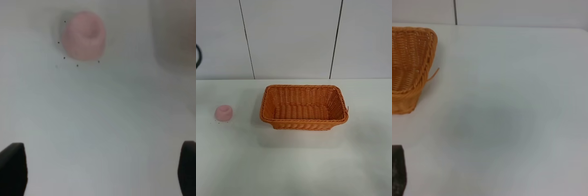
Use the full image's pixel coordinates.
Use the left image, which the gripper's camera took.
Confirm or deny: the peach at (83, 36) is wider than 0.1 m. Answer yes or no. Answer: no
Give me the range from the camera to the peach at (83, 36). Report lengths in m. Answer: 0.329 m
